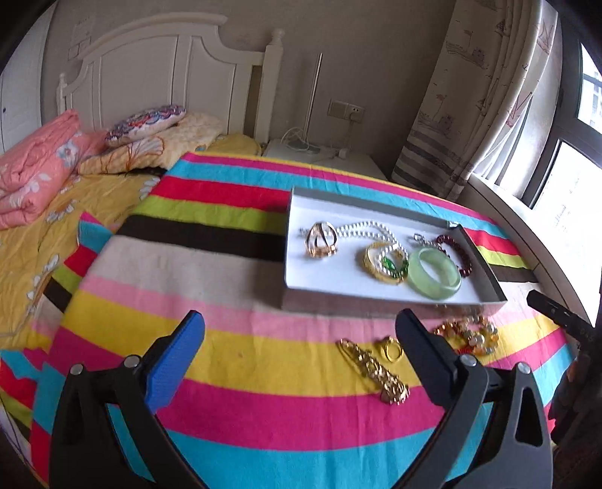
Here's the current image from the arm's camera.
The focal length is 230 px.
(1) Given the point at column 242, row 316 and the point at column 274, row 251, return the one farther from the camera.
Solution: point at column 274, row 251
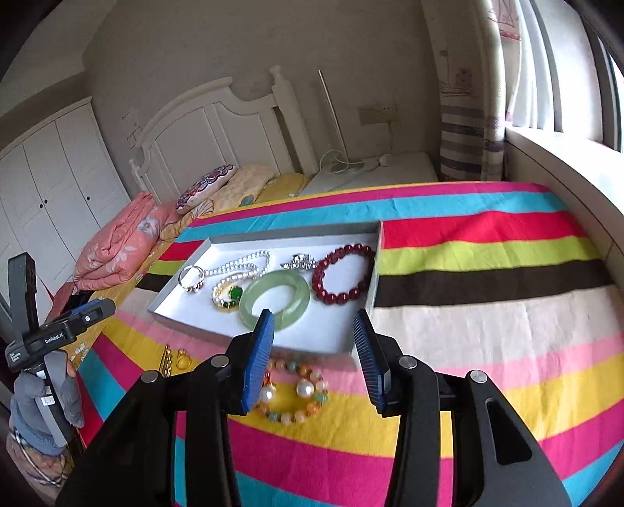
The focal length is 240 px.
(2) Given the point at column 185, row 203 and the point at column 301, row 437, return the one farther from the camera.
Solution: point at column 185, row 203
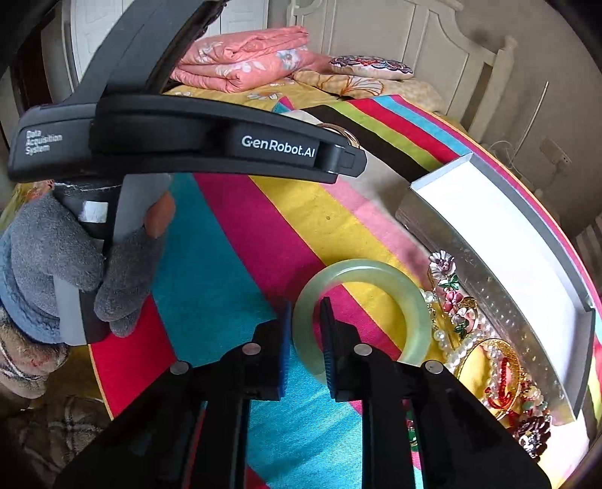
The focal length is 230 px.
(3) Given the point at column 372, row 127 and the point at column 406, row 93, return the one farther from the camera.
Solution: point at column 406, row 93
